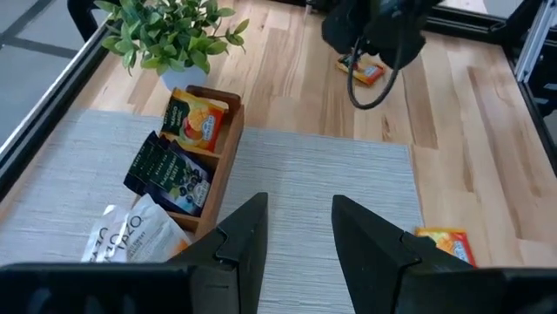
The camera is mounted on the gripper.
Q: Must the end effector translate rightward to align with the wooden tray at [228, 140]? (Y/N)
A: N
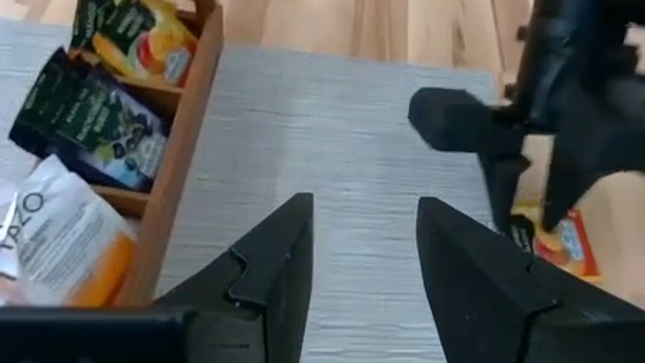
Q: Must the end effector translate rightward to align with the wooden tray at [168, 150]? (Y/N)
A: N
